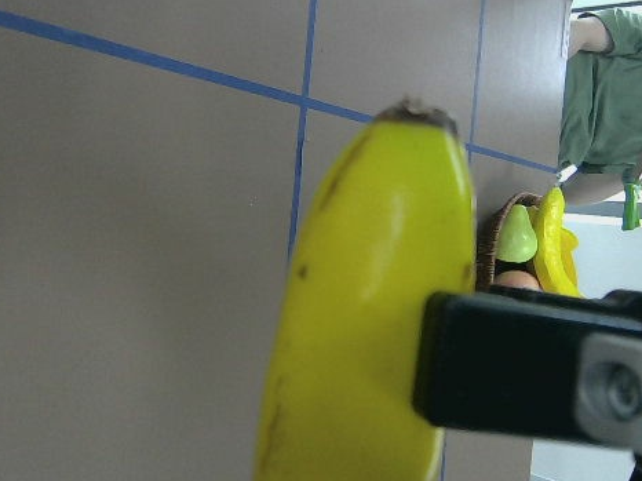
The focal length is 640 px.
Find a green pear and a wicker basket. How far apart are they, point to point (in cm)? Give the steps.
Green pear: at (515, 247), depth ≈ 95.0 cm
Wicker basket: at (488, 265), depth ≈ 95.4 cm
Gap across the image ≈ 4.8 cm
Depth gap = 95.4 − 95.0 = 0.4 cm
Total distance = √(gap across the image² + depth gap²) = √(4.8² + 0.4²) = 4.8 cm
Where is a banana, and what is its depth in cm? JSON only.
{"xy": [347, 454], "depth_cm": 11.7}
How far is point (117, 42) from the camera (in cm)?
47.6
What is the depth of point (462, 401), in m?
0.101
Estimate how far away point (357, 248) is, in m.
0.121
